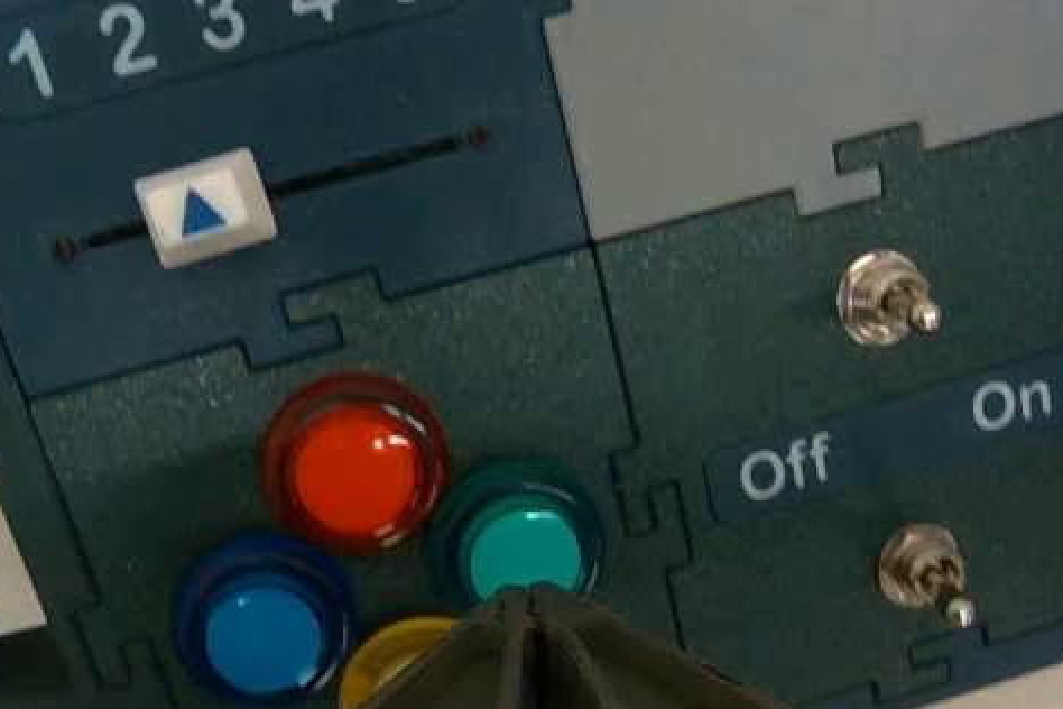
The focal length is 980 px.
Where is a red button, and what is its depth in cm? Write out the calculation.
Location: (355, 470)
Endpoints: (272, 418), (438, 502)
Size in pixels = √((438 − 272)² + (502 − 418)²) = 186 px
Actual size ≈ 3.2 cm
Distance from the camera = focal length × actual size ÷ size in pixels = 980 × 3.2 ÷ 186 = 16.9 cm
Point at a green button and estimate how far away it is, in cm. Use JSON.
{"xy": [523, 546], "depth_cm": 17.0}
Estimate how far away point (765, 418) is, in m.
0.179
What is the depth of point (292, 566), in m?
0.170
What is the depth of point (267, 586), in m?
0.166
